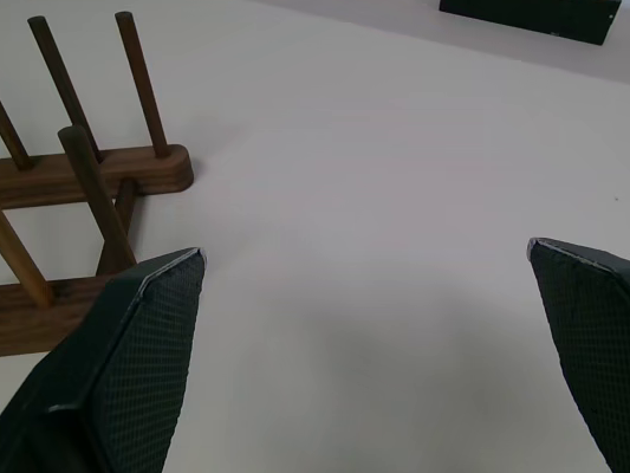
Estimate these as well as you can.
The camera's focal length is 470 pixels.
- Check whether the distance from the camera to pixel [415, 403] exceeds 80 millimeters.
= Yes
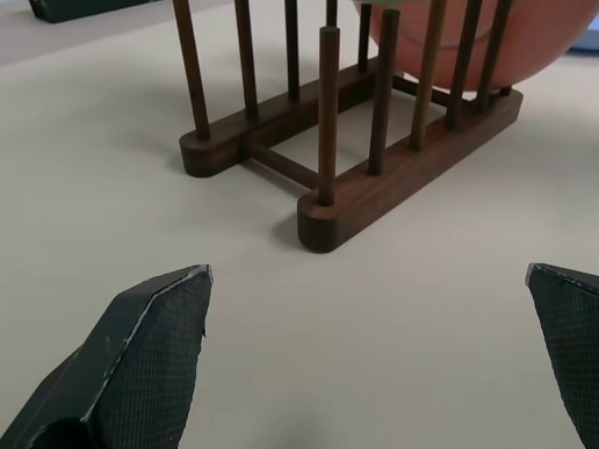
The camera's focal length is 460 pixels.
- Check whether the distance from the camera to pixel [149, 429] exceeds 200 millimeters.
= No
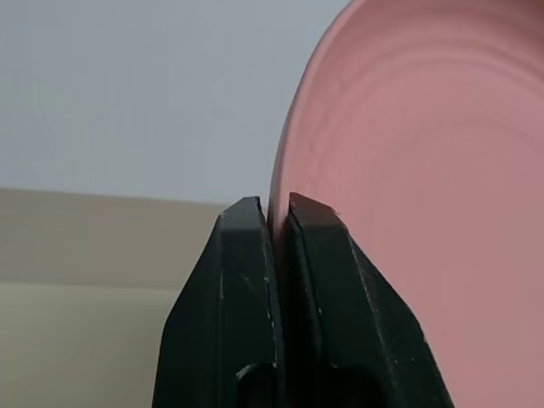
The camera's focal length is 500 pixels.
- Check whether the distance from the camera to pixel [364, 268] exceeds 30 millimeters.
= Yes
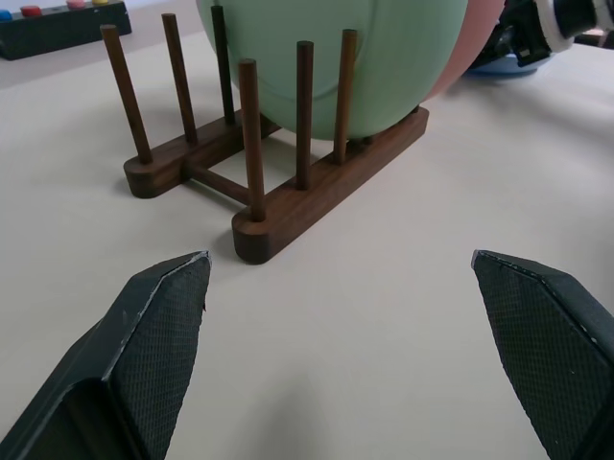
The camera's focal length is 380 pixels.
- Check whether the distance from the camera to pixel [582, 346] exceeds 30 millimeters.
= Yes
